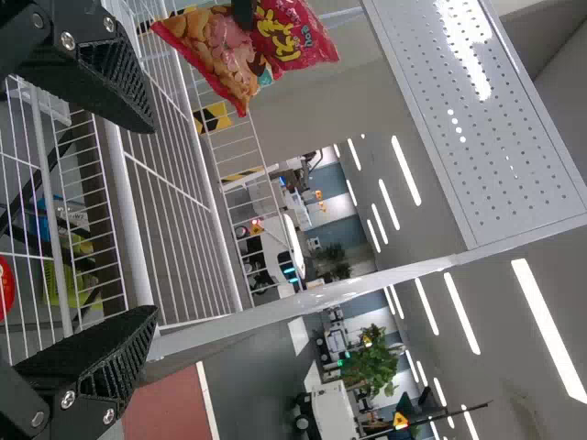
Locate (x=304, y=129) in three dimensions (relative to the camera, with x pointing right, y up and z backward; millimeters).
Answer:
(43, 518, -2121)

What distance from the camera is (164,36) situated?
18.88 inches

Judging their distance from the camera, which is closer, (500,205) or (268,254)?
(500,205)

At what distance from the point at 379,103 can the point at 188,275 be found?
1.930 meters

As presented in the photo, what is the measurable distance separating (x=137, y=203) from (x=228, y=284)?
232mm

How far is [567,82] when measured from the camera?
2.134 meters

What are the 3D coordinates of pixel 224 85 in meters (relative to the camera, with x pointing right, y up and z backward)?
(-0.101, 0.183, -0.497)

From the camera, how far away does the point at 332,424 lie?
166.45 inches

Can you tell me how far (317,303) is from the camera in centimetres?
27.1

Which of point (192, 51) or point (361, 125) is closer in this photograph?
point (192, 51)

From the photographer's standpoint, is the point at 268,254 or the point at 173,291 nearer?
the point at 173,291

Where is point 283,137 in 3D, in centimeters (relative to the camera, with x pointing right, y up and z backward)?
(-8.1, 47.5, -214.5)

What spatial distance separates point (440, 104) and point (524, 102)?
125mm

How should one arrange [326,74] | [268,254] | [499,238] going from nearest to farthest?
[499,238] < [326,74] < [268,254]

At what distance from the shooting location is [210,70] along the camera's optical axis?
0.487m

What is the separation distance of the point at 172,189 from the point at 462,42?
0.508 m

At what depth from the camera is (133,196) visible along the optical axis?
13.13 inches

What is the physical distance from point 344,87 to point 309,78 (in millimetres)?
208

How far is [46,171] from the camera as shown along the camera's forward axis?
0.608 meters

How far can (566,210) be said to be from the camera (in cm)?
51.0

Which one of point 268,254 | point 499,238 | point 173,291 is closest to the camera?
point 173,291

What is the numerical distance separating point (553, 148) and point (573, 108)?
212.8cm

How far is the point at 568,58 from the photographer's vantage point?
2.072 meters
